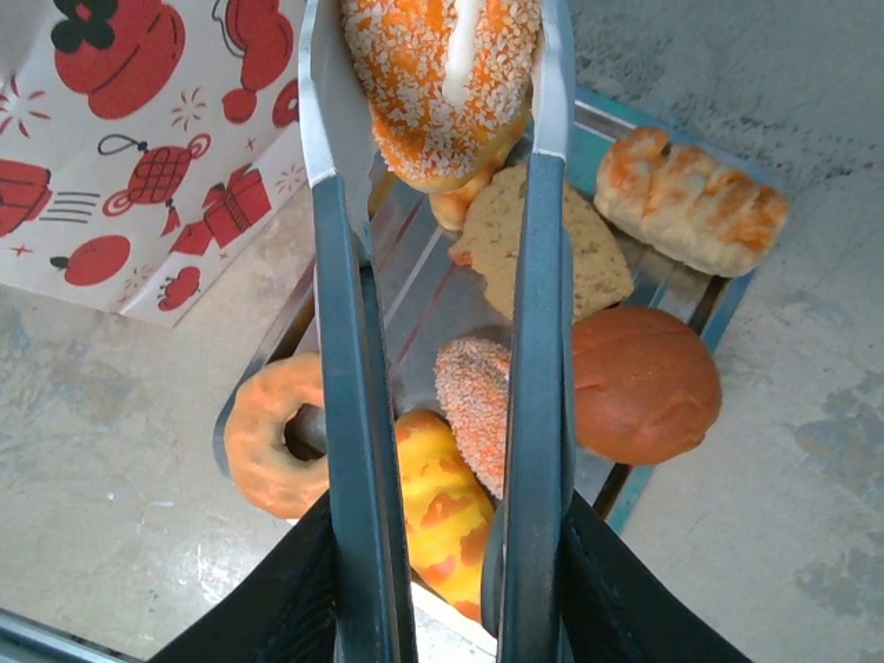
Is the crumbed bun at (477, 401) to the right of the striped pastry at (691, 200) or to the left of it, in the image? -> Left
Reply with right or left: which side of the crumb-coated bun at (442, 83) is the flat pale bread at (591, 263) on in the image? -> Right
After the gripper moves 10 cm in its pointing direction, are the fingertips beyond the point level with the crumb-coated bun at (442, 83)? True or false? -> True
Is the crumb-coated bun at (442, 83) supposed to come closer to the camera or go farther from the camera to get to the striped pastry at (691, 200)? -> Farther
Which way in the image, up or down, should the robot move the crumb-coated bun at (442, 83) to put it at the crumbed bun at (477, 401)? -> Down
In comparison to the crumbed bun at (477, 401), how is the crumb-coated bun at (442, 83) placed relative to the camera: closer or farther? -> Closer
The crumb-coated bun at (442, 83) is the goal; which way does the flat pale bread at (591, 263) move relative to the camera: farther or closer? -> Closer
For the striped pastry at (691, 200) to reach the crumbed bun at (477, 401), which vertical direction in the image does it need to move? -> Down
